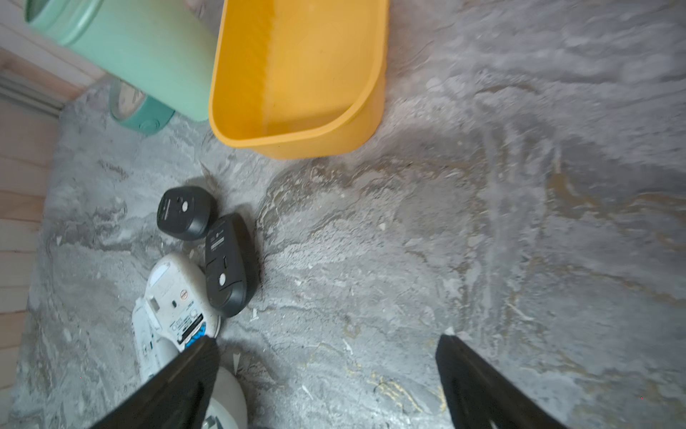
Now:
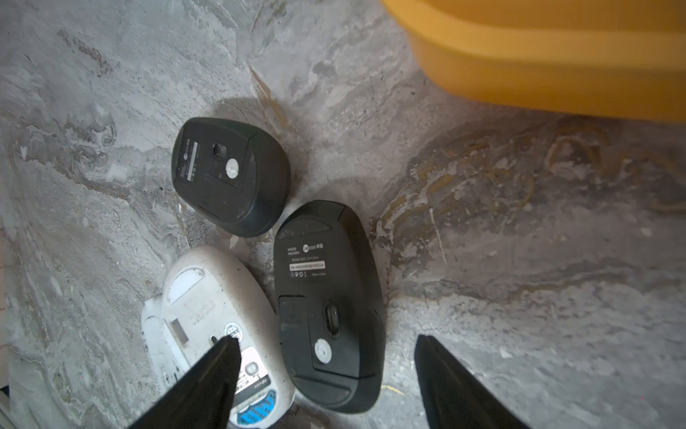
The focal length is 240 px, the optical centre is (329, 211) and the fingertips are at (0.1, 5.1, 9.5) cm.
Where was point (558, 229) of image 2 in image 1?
[318, 203]
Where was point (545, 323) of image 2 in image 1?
[321, 245]
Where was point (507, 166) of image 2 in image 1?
[299, 182]
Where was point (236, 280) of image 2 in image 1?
[187, 266]
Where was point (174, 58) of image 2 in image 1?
[164, 164]
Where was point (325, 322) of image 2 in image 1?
[223, 265]
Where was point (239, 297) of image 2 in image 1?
[188, 273]
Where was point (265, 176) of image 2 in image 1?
[199, 206]
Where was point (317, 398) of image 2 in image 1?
[219, 303]
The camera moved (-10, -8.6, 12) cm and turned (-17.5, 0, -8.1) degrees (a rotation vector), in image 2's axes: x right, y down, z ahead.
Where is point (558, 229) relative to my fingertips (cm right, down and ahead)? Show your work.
Match in image 1: (318, 203)
Lens distortion: small
With the camera's turn undone = (318, 203) rotated by (17.5, 0, 8.1) degrees = (324, 125)
Parallax in x = 324 − 558 = -234 px
Pixels from centre = 324 − 329 = -5 px
Depth = (focal length × move right − pixels from centre × move ahead) ÷ parallax = (240 × (-10) − (-5) × 12) ÷ (-234) = (-2400 − (-60)) ÷ (-234) = -2340 ÷ (-234) = 10.0 cm
Right of the camera = (x − centre x) × depth ÷ focal length = (558 − 329) × 10.0 ÷ 240 = 9.5 cm
Down from the camera = (y − centre y) × depth ÷ focal length = (229 − 211) × 10.0 ÷ 240 = 0.8 cm
From the fingertips = (right, down, depth) − fingertips = (9.5, 0.8, 10.0) − (0.1, 5.1, 9.5) = (9.4, -4.3, 0.5) cm
Would closing now pinch that exact spot? no
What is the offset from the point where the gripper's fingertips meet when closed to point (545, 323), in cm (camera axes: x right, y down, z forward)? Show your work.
Match in image 1: (321, 245)
Lens distortion: small
With the camera's turn undone = (321, 245) rotated by (17.5, 0, 8.1) degrees = (321, 170)
Parallax in x = 321 − 545 = -224 px
Pixels from centre = 321 − 329 = -8 px
Depth = (focal length × move right − pixels from centre × move ahead) ÷ parallax = (240 × (-10) − (-8) × 12) ÷ (-224) = (-2400 − (-96)) ÷ (-224) = -2304 ÷ (-224) = 10.3 cm
Right of the camera ≈ 9.3 cm
Down from the camera ≈ 4.5 cm
From the fingertips = (right, down, depth) − fingertips = (9.3, 4.5, 10.3) − (0.1, 5.1, 9.5) = (9.2, -0.6, 0.8) cm
Would closing now pinch that exact spot? no
